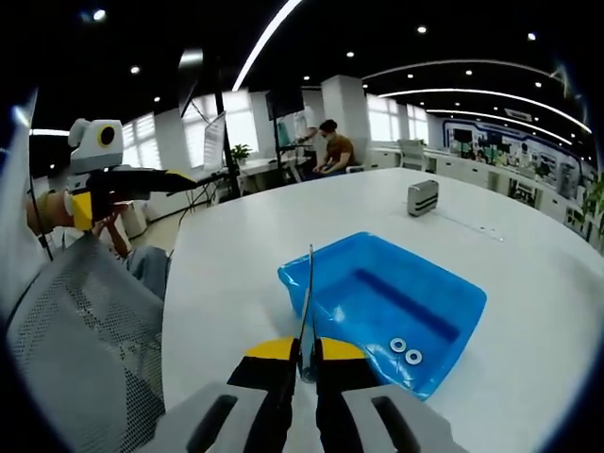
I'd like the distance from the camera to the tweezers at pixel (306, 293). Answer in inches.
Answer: about 5.9 in
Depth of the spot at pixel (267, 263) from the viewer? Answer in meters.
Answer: about 0.295 m
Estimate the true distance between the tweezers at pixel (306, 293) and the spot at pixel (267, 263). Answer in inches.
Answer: about 6.1 in
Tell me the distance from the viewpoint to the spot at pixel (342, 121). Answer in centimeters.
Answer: about 336.2 cm
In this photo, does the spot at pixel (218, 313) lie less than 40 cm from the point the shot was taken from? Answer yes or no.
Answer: yes
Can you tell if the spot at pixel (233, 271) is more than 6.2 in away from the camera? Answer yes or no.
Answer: yes
